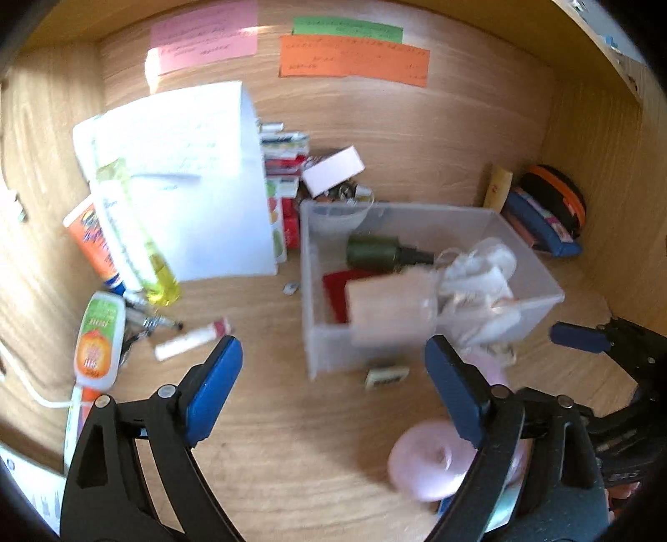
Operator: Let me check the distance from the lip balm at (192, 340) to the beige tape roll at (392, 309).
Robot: 182 mm.
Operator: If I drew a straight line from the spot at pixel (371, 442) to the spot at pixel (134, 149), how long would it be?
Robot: 305 mm.
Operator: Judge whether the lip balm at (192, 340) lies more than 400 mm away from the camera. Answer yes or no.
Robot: No.
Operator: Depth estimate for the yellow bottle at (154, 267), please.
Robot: 219 mm.
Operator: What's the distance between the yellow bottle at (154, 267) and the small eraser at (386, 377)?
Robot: 245 mm.
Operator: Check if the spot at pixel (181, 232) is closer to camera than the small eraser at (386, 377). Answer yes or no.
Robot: No.
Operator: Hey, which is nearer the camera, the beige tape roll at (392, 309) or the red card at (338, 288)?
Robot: The beige tape roll.
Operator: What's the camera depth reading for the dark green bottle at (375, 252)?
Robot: 258 mm.
